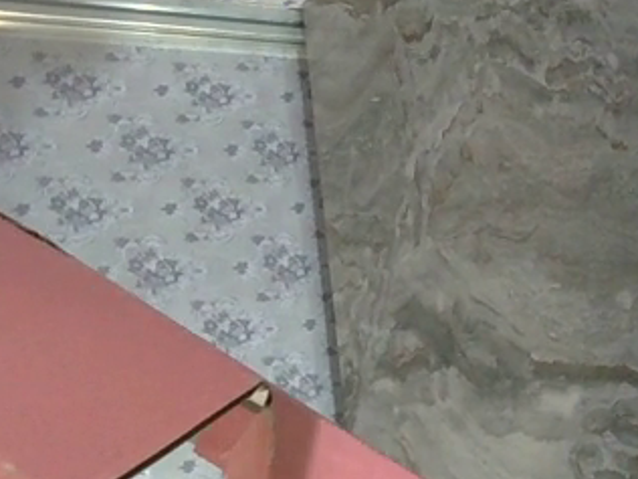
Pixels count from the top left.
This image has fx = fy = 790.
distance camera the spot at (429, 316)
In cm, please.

59 cm.

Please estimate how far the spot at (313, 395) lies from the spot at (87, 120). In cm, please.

Roughly 33 cm.

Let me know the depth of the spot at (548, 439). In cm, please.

It's about 47 cm away.

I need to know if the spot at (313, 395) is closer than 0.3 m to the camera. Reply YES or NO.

NO

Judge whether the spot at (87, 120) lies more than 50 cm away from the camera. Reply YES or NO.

YES

